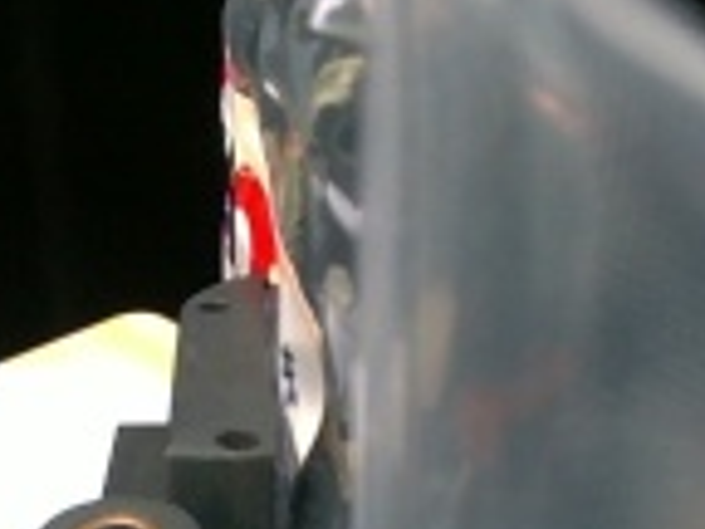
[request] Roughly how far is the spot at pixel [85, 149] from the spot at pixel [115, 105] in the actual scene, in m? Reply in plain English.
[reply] The distance from the spot at pixel [85, 149] to the spot at pixel [115, 105] is 0.080 m.
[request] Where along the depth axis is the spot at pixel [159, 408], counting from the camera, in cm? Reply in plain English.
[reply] The depth of the spot at pixel [159, 408] is 62.4 cm.
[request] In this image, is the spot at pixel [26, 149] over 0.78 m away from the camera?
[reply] yep
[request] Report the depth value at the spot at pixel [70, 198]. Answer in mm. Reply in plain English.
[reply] From the lens, the spot at pixel [70, 198] is about 1549 mm away.
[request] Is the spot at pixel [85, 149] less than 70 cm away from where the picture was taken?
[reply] nope
